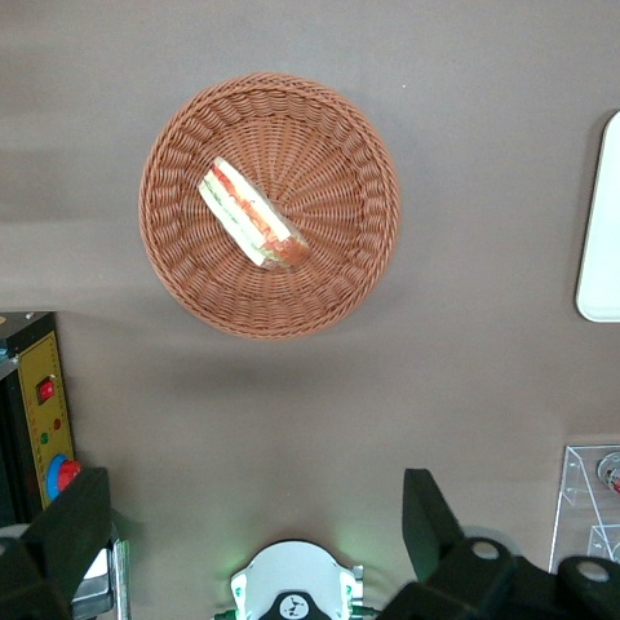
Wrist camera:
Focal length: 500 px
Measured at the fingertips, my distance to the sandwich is 15.4 inches.
